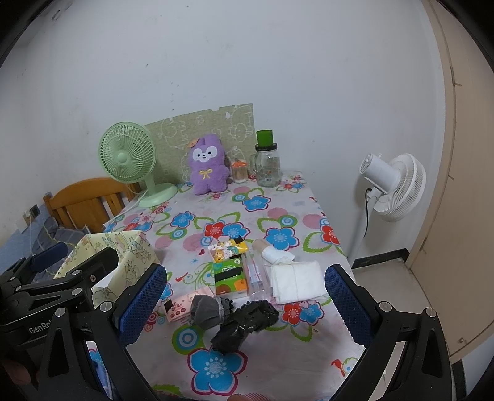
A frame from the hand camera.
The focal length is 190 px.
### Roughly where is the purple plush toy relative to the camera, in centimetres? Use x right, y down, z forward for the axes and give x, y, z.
(-12.3, -14.4, 62.2)

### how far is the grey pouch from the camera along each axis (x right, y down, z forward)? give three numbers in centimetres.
(-4.9, 14.0, 24.1)

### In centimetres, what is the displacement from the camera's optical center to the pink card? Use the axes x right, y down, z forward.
(-10.7, 15.8, 27.8)

